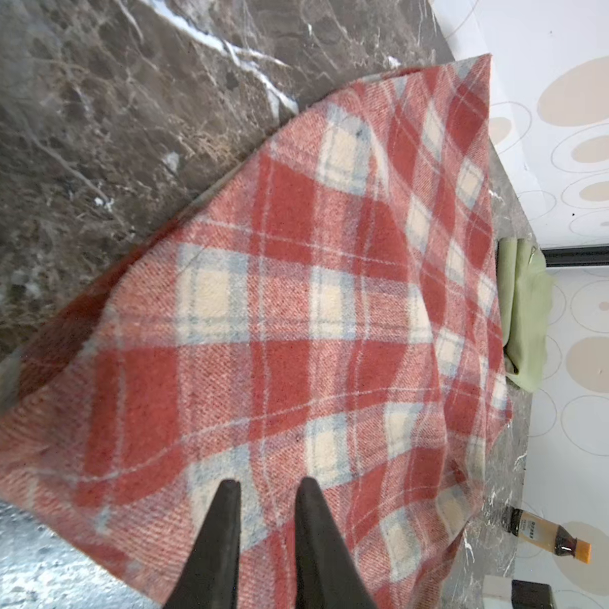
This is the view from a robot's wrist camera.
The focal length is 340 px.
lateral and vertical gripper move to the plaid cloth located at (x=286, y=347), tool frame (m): right by 0.013, down by 0.020
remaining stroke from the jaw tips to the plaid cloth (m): 0.102
